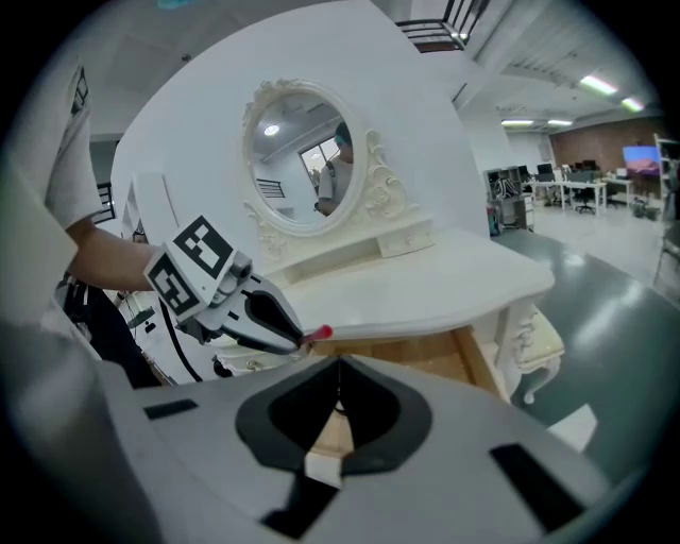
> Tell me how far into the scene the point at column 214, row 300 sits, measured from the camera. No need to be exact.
About 13 centimeters
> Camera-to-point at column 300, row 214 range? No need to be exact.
About 66 centimeters
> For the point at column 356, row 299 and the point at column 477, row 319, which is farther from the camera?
The point at column 356, row 299
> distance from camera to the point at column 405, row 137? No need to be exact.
About 45 centimeters
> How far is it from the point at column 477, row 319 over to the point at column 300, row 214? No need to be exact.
About 69 centimeters
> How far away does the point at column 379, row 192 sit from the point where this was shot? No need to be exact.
About 51 centimeters
